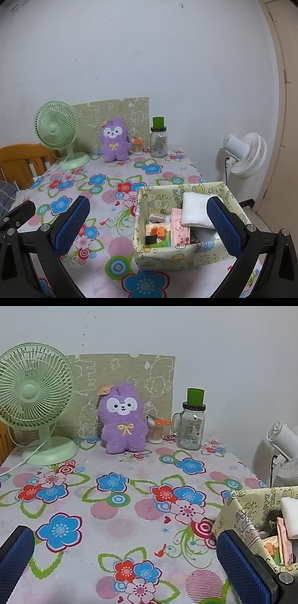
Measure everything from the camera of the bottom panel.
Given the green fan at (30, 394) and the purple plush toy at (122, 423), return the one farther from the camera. the purple plush toy
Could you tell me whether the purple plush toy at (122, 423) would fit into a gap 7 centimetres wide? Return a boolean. false
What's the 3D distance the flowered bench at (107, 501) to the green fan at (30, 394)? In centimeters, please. about 28.8 centimetres
